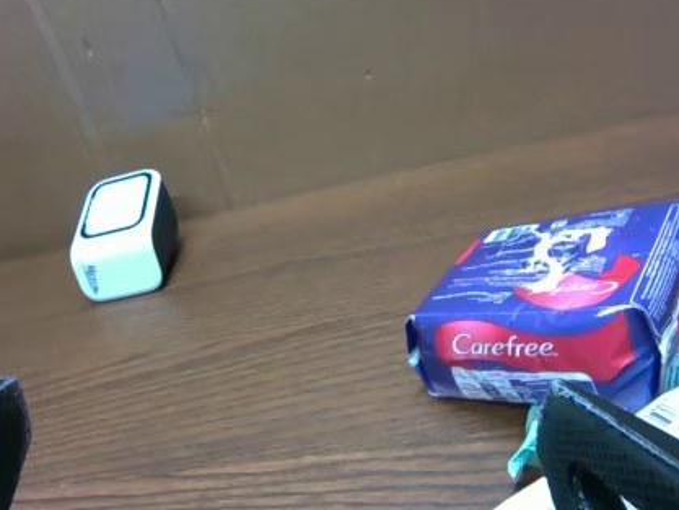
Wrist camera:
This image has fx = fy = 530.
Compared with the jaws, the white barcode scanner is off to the left.
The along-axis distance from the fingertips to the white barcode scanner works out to 384mm.
